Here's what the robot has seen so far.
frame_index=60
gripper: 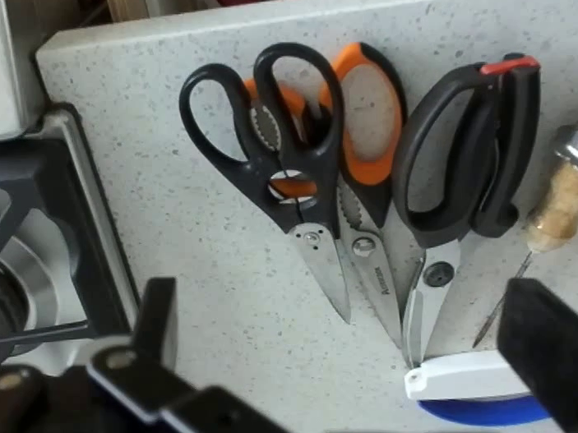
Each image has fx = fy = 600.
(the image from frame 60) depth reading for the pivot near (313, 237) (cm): 36
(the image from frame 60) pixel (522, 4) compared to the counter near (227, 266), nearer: pixel (522, 4)
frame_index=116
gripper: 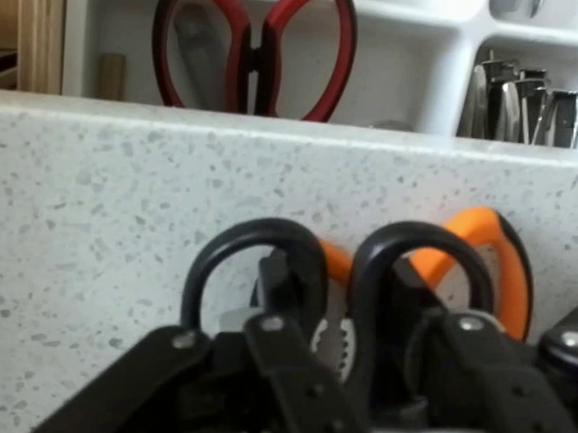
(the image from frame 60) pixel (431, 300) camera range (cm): 40
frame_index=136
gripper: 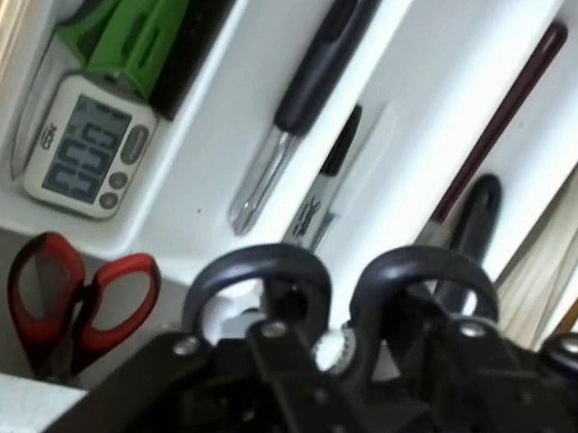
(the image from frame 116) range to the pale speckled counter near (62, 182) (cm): 16
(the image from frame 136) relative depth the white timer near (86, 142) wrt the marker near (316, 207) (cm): -9
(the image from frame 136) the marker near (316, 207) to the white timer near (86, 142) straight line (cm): 17
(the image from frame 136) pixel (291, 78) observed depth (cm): 40
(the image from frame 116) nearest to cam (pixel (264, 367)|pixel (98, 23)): pixel (264, 367)
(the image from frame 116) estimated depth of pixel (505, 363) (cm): 11
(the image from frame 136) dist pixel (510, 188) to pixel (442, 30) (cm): 15
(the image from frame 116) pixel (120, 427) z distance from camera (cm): 9
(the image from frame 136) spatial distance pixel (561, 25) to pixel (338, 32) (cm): 18
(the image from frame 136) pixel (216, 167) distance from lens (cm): 41
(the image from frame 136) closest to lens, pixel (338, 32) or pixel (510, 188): pixel (338, 32)
